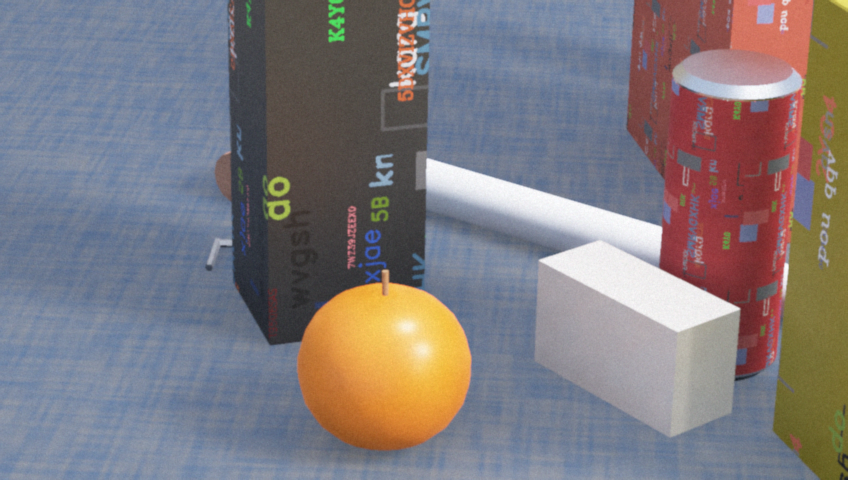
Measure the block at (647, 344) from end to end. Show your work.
Actual size ~ 9.4 cm
Endpoints: (537, 289), (733, 387)
Size in pixels = sqrt((733 - 537)**2 + (387 - 289)**2) = 219 px
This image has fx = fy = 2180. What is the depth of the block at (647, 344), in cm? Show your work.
Depth = focal length * actual size / size in pixels = 2180 * 9.4 / 219 = 93.6 cm
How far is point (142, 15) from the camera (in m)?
1.365
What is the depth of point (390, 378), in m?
0.834
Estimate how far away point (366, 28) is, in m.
0.907
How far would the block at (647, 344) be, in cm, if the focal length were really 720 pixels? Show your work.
Depth = focal length * actual size / size in pixels = 720 * 9.4 / 219 = 30.9 cm
